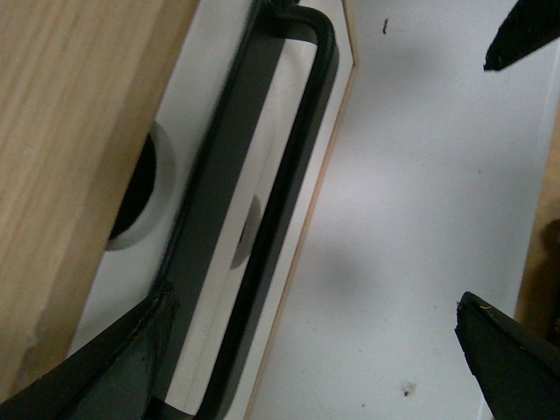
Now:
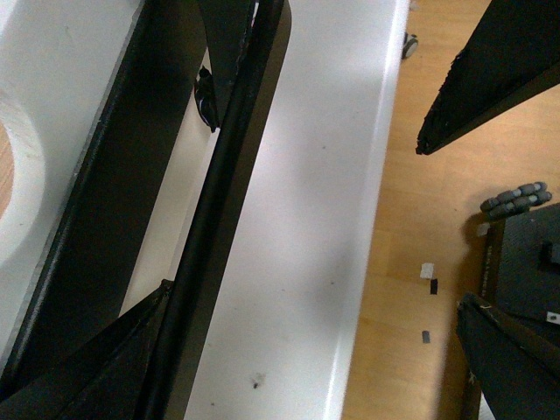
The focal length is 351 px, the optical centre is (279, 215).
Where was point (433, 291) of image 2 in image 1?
hidden
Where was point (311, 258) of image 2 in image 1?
[465, 280]
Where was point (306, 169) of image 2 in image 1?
[459, 191]
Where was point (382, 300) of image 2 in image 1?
hidden
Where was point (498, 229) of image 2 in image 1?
out of view
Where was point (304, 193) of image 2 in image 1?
[457, 216]
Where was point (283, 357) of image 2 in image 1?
[434, 370]
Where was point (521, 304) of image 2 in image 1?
out of view
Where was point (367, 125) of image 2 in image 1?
[527, 152]
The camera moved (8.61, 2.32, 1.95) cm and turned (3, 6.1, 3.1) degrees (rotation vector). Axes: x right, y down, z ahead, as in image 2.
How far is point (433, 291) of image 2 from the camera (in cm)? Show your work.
In image 1: hidden, so can't triangulate
Depth ≈ 86.0 cm
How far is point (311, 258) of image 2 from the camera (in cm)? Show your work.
In image 1: (465, 280)
Lens distortion: small
With the camera's turn undone = (465, 280) rotated by (-3, -6.1, -3.1) degrees = (425, 287)
Parallax in x = 425 - 311 = 114 px
Pixels from centre = 425 - 279 = 146 px
Depth = (focal length · move right - pixels from centre · move ahead) / parallax = (351 · 8.61 - 146 · 1.95) / 114 = (3022.11 - 284.7) / 114 = 2737.41 / 114 = 24.0 cm
